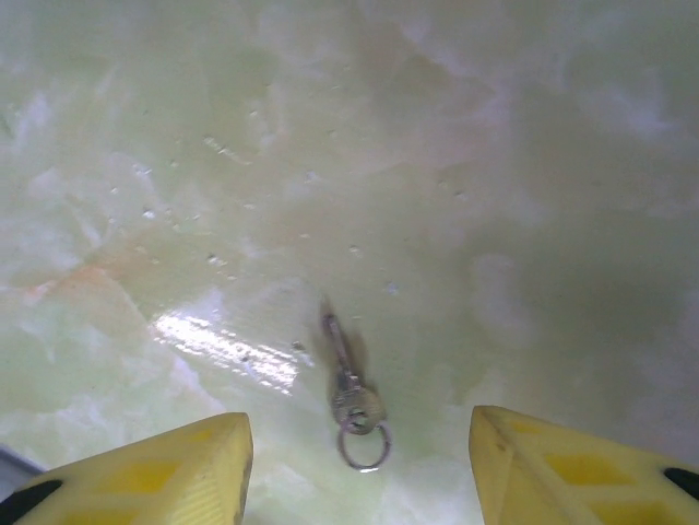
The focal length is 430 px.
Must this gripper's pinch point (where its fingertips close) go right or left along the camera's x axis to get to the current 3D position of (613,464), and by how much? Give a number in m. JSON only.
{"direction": "right", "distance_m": 0.040}

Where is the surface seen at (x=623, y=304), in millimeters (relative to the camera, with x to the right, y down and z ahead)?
(69, 10, 107)

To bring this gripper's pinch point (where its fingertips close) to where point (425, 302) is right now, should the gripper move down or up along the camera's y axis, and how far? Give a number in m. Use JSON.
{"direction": "up", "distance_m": 0.026}

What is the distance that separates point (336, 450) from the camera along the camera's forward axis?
0.124 m

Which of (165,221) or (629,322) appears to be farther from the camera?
(165,221)

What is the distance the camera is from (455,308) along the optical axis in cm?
11.6

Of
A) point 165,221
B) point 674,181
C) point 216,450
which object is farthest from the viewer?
point 165,221

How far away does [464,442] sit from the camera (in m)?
0.117

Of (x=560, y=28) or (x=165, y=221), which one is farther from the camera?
(x=165, y=221)

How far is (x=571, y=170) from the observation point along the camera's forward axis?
0.356 feet

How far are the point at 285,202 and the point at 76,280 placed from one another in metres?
0.077

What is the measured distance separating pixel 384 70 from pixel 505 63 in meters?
0.032

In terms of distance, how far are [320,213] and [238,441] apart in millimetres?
64

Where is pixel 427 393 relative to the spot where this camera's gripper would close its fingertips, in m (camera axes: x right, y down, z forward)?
(0.019, 0.000, 0.025)

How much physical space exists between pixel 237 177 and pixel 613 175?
4.03 inches

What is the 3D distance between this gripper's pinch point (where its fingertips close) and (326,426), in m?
0.035

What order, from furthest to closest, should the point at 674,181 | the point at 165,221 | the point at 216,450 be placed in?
the point at 165,221 > the point at 674,181 > the point at 216,450

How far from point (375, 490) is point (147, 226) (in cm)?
10.6

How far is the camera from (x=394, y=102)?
117 mm

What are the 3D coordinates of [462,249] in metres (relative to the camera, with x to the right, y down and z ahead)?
(0.030, -0.004, 0.115)

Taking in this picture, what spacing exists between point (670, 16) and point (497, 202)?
59mm

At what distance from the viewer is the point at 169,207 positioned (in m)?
0.132

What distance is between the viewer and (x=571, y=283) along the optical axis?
109 millimetres

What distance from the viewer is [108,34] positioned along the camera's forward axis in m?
0.134

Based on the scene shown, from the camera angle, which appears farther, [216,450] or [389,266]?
[389,266]

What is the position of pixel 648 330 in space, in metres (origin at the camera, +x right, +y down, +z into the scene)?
(0.075, 0.017, 0.106)

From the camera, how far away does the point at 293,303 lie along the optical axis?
0.125 meters
